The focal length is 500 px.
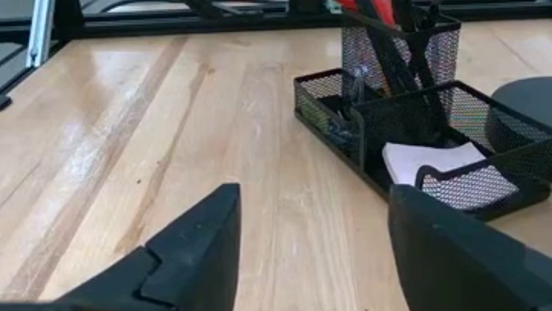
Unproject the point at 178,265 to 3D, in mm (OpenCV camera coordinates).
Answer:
(-13, 15, 69)

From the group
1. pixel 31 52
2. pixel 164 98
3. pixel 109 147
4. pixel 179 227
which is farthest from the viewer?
pixel 31 52

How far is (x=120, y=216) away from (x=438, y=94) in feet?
0.87

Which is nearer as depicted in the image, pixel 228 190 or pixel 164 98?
pixel 228 190

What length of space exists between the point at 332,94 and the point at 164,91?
0.20m

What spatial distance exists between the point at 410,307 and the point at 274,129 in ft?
1.21

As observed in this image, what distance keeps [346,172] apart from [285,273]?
11.8 cm

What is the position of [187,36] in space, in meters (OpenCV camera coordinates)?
(-0.131, -0.176, 0.714)

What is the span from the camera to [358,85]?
443 millimetres

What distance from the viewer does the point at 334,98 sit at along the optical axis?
18.65 inches

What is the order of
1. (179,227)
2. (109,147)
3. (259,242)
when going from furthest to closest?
(109,147)
(259,242)
(179,227)

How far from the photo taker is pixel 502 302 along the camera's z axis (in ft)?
0.21

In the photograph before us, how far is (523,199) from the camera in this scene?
0.34 meters

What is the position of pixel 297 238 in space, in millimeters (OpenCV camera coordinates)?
(14, 54, 333)

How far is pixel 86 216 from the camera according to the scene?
0.36 metres

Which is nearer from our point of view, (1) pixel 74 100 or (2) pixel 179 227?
(2) pixel 179 227

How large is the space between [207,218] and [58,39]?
2.393 ft

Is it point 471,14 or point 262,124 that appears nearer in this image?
point 262,124

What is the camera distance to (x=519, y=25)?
26.37 inches

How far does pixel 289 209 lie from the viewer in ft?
1.18

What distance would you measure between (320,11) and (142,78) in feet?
0.94

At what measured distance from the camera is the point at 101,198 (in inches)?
15.03

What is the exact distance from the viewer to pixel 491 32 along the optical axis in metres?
0.65
